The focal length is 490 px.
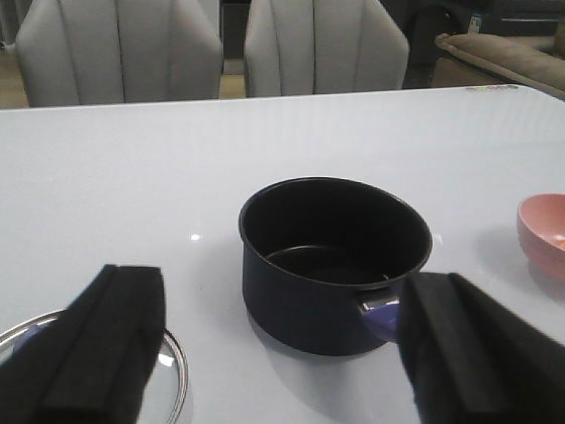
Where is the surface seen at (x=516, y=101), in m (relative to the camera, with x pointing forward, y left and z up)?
(1.023, -0.485, 0.228)

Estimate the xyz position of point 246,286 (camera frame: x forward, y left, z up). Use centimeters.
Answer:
(44.8, 3.3, -6.7)

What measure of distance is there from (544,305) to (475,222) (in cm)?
14.7

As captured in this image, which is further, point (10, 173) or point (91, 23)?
point (91, 23)

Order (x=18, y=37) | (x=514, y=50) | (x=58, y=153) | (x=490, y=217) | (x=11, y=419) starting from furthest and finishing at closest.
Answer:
1. (x=514, y=50)
2. (x=18, y=37)
3. (x=58, y=153)
4. (x=490, y=217)
5. (x=11, y=419)

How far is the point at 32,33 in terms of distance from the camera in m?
1.085

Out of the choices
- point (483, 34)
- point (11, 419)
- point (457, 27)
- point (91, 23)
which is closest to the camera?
point (11, 419)

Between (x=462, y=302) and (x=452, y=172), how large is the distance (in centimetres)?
67.6

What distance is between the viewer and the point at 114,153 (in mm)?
710

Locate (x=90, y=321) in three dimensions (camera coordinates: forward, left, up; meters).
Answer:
(0.087, 0.033, -0.019)

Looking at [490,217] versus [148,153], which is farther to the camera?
[148,153]

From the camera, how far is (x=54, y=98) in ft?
3.794

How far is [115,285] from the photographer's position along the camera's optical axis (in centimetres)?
9.8

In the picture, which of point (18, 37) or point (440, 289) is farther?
point (18, 37)

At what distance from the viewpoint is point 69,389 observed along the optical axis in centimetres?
7.4

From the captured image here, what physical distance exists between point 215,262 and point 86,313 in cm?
43.0

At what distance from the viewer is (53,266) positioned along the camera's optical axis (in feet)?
1.634

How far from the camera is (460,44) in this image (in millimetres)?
1757

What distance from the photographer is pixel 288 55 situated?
1.331 m

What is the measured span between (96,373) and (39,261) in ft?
1.562

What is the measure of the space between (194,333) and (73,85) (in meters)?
0.966

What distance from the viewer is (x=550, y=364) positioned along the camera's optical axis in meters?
0.074
